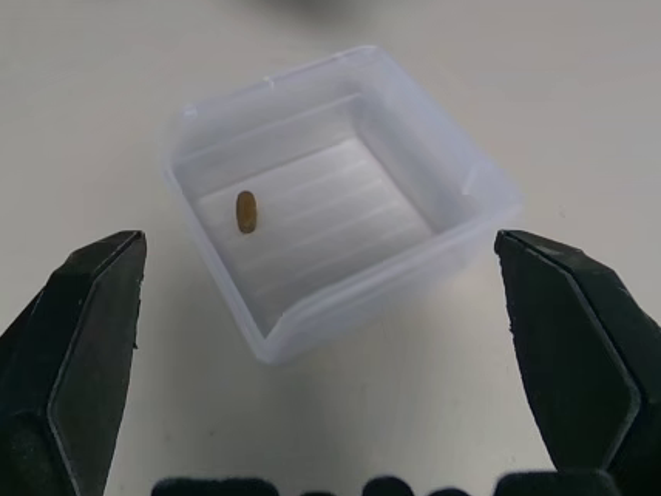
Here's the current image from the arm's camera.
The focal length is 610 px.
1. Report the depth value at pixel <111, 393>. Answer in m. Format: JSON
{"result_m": 0.101}
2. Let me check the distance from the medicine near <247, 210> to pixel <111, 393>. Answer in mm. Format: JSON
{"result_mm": 161}
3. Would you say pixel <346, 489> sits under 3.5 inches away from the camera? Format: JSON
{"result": false}
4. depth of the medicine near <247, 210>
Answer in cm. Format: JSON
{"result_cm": 25.6}
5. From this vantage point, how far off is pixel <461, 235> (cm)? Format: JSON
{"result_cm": 25.3}
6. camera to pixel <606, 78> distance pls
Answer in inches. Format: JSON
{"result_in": 13.6}
